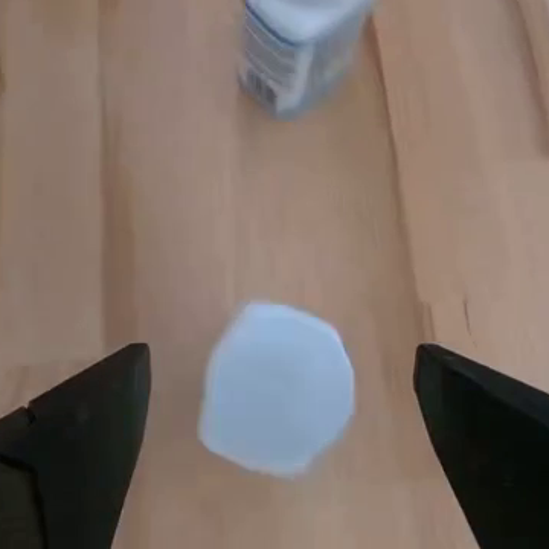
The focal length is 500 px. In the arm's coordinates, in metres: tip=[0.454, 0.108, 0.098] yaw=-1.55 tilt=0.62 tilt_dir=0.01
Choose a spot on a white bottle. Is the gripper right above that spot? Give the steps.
White bottle: pixel (301, 32)
Going straight down, the gripper lands at: (283, 370)
Gap right in the image ≈ 0.012 m
Gap up in the image ≈ 0.125 m
Image right, in the arm's axes = (cos(yaw), sin(yaw)) = (cos(-1.55), sin(-1.55)) = (0.021, -1.000)
Image up, in the arm's axes = (-sin(yaw), cos(yaw)) = (1.000, 0.021)
Move = gap right × image right + gap up × image up = 0.012 × (0.021, -1.000) + 0.125 × (1.000, 0.021) = (0.125, -0.009) m
Target = tip + move = (0.454, 0.108) + (0.125, -0.009) = (0.579, 0.099) m
Distance to move = √(0.125² + (-0.009)²) = 0.125 m
Lined up (within 0.02 m)? 0.125 ≥ 0.02, so no
